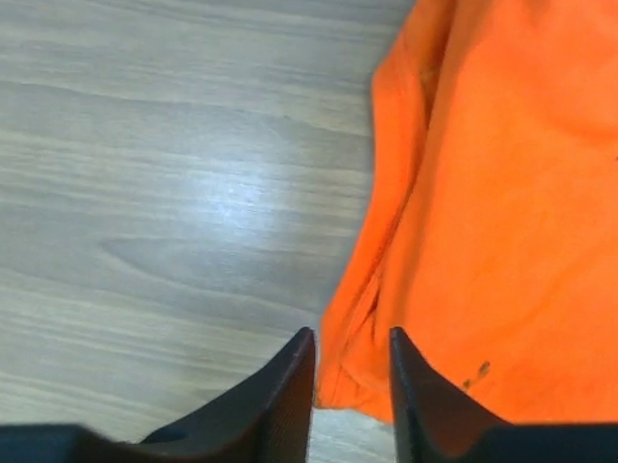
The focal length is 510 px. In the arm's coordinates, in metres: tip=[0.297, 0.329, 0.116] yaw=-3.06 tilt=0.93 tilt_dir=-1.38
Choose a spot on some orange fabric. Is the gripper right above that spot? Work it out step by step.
Orange fabric: pixel (568, 239)
Where the gripper would land: (385, 325)
Offset right in the picture: about 0.082 m
Offset up in the picture: about 0.037 m
Picture right, in the arm's axes = (cos(yaw), sin(yaw)) = (cos(-3.06), sin(-3.06)) = (-0.997, -0.082)
Picture up, in the arm's axes = (-sin(yaw), cos(yaw)) = (0.082, -0.997)
Move = offset right * picture right + offset up * picture up = 0.082 * (-0.997, -0.082) + 0.037 * (0.082, -0.997) = (-0.079, -0.044) m
Target = tip + move = (0.297, 0.329) + (-0.079, -0.044) = (0.218, 0.285) m
Distance to move = sqrt((-0.079)^2 + (-0.044)^2) = 0.090 m
Lined up (within 0.02 m)? 0.090 >= 0.02, so no
